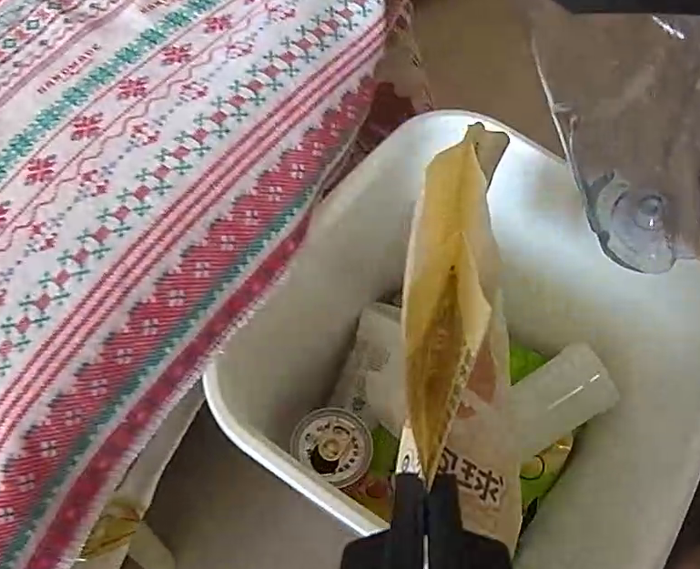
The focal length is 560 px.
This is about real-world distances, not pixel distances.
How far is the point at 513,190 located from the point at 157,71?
208 millimetres

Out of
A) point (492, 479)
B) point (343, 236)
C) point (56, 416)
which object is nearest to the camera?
point (492, 479)

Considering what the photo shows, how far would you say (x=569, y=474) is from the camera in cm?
36.7

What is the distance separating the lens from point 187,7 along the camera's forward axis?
0.265 metres

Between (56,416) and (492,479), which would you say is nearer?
(492,479)

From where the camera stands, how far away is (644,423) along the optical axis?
0.298 m

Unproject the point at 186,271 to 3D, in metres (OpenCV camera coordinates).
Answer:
(-0.061, -0.006, 0.202)

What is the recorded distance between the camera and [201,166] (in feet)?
0.689

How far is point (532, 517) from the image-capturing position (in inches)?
14.60

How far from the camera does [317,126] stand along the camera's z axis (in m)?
0.236

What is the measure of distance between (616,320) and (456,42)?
0.552 metres

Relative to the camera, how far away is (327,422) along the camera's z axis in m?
0.321

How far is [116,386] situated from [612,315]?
0.958 ft

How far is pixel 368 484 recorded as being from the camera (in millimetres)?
320

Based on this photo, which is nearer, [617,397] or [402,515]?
[402,515]

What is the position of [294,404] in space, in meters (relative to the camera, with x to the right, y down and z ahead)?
(-0.037, 0.078, 0.363)

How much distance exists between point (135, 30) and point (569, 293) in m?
0.306

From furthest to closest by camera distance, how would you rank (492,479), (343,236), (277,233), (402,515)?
(343,236)
(277,233)
(492,479)
(402,515)

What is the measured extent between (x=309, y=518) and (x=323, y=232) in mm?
273

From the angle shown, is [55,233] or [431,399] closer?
[431,399]

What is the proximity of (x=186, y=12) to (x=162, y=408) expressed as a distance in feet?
0.653

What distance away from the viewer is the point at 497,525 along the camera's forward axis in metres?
0.135

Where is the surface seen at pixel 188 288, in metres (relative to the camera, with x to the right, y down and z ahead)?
(-0.060, 0.000, 0.204)
